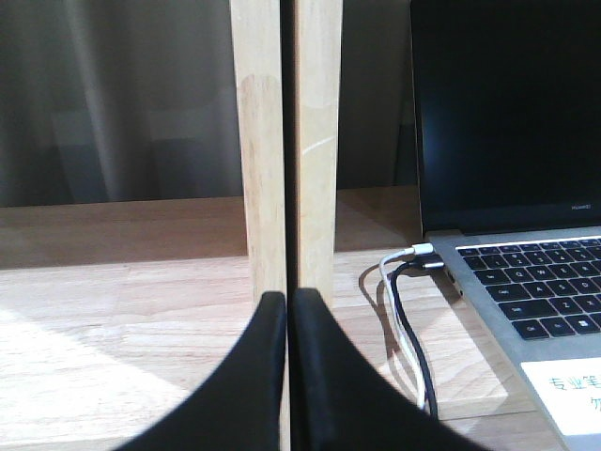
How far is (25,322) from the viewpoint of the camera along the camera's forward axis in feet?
1.15

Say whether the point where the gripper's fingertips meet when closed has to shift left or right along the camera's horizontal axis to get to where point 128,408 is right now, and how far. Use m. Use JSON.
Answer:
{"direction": "left", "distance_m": 0.098}

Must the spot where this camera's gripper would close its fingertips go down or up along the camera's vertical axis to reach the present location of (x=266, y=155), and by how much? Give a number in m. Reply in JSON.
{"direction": "up", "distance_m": 0.049}

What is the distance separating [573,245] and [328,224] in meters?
0.32

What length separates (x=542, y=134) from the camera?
0.43 m

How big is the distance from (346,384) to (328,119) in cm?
11.6

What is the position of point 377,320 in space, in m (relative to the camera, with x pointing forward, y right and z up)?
(0.348, 0.066, -0.086)

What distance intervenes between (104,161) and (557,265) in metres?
0.52

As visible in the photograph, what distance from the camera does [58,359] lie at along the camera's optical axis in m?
0.32

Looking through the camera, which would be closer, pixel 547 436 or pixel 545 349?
pixel 547 436

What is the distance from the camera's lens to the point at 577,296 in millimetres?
350

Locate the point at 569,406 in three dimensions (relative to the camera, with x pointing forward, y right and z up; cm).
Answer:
(26.8, 16.0, -11.5)

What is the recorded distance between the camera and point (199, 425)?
2.50 inches

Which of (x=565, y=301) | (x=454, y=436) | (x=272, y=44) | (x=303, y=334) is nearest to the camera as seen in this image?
(x=454, y=436)

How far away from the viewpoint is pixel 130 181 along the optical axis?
2.000 ft

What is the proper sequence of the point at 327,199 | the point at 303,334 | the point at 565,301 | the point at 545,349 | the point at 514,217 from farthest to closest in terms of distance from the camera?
the point at 514,217, the point at 565,301, the point at 545,349, the point at 327,199, the point at 303,334

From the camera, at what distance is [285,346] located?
3.72 inches

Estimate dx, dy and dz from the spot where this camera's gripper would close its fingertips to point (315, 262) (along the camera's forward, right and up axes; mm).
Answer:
(74, 10, 6)

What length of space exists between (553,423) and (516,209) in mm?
220

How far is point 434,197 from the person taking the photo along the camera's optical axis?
0.43 meters

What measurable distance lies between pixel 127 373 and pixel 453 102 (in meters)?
0.35

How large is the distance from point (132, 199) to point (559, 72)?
505 mm

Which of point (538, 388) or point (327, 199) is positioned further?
point (538, 388)

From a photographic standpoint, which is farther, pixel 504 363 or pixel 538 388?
pixel 504 363

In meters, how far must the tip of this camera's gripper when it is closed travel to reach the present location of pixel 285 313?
0.02

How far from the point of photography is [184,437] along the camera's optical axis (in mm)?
60

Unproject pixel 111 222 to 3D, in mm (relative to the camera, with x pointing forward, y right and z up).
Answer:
(482, -186, -16)
